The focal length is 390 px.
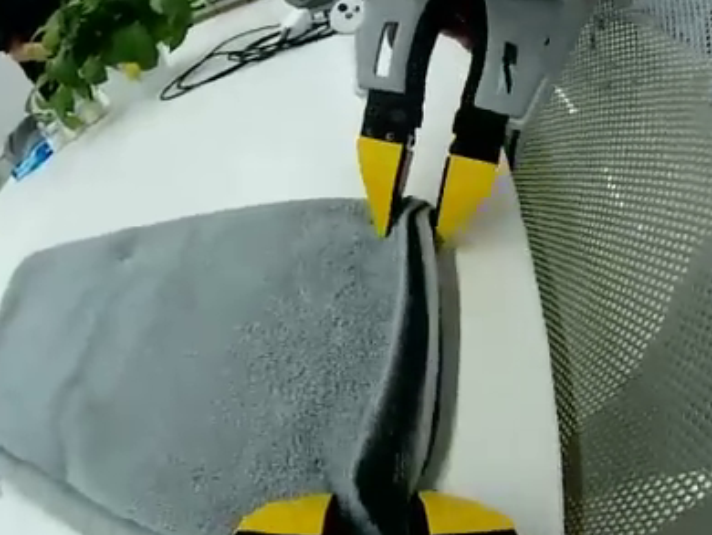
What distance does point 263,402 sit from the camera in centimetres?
13.9

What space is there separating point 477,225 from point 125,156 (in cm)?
43.0

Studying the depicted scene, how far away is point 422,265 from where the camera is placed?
16.8cm

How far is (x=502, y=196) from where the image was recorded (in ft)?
0.669

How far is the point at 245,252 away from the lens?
195 mm

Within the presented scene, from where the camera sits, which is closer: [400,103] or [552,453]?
[552,453]

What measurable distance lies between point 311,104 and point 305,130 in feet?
0.172

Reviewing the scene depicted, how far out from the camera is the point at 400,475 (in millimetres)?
112

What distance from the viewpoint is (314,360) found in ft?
0.484

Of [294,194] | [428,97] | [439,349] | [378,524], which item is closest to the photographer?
[378,524]

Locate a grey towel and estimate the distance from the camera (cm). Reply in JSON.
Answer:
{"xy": [221, 351], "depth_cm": 15.9}

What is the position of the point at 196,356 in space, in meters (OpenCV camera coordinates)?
(-0.072, 0.038, 0.160)

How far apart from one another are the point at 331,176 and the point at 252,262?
0.087 meters

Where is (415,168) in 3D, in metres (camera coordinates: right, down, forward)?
(0.036, -0.062, 0.236)

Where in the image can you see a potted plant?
[112, 31]

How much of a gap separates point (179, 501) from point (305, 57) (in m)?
0.502

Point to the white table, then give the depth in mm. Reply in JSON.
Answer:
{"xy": [185, 150], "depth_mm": 347}

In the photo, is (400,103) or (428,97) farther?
(428,97)

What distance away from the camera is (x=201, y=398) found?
14.5 centimetres

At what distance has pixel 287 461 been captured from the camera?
12.2cm
